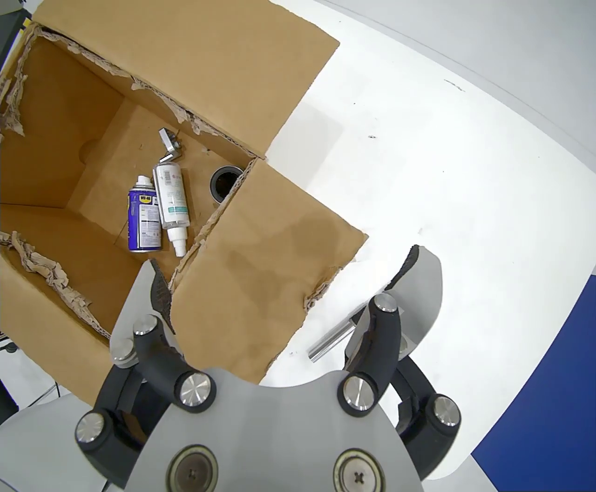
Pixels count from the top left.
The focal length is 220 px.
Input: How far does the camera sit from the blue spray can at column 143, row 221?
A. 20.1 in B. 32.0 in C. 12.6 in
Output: C
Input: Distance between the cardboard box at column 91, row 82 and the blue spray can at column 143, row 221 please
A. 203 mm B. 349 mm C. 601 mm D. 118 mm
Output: A
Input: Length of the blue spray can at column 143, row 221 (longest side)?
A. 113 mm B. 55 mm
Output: A
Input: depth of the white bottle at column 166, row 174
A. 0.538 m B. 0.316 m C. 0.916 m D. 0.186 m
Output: B
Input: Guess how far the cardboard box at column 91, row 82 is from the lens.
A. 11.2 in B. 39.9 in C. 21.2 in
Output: A
